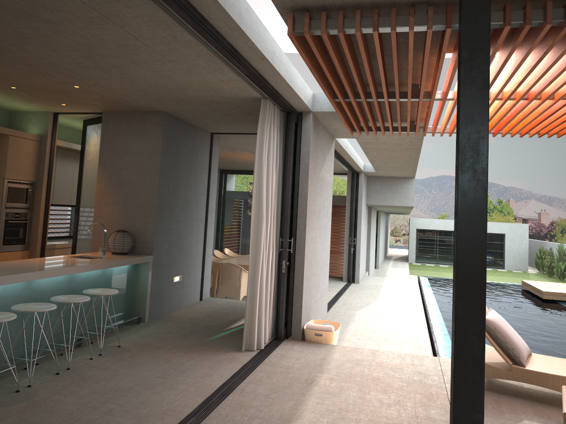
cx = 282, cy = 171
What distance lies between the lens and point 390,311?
1012cm

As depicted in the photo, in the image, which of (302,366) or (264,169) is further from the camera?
(264,169)

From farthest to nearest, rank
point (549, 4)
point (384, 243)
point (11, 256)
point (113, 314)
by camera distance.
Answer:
point (384, 243) > point (11, 256) > point (113, 314) > point (549, 4)

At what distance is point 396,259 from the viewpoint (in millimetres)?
31927

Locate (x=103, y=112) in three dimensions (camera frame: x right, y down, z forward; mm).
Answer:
(-2662, -864, 7249)

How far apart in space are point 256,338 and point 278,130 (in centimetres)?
258

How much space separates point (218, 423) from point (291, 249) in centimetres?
278

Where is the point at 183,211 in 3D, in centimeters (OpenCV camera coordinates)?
(-157, 64, 773)

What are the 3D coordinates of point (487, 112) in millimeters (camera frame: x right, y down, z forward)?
(895, -257, 2134)

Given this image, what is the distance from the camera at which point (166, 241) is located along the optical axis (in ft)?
23.6

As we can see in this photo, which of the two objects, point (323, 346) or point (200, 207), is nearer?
point (323, 346)

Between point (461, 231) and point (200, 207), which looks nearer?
point (461, 231)

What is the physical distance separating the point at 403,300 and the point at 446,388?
7.15 m

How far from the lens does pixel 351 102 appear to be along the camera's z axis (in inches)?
232

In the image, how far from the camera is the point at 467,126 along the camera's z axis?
2148 millimetres

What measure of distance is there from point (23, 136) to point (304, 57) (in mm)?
5269

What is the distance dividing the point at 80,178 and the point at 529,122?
6.52m

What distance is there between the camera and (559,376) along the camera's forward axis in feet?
14.4

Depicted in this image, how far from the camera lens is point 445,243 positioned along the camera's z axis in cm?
3002

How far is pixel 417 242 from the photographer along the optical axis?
30440 millimetres

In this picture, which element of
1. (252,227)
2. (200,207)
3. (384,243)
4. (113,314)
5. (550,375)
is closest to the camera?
(550,375)

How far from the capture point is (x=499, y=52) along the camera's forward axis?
3695 millimetres

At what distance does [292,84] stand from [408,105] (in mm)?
1260
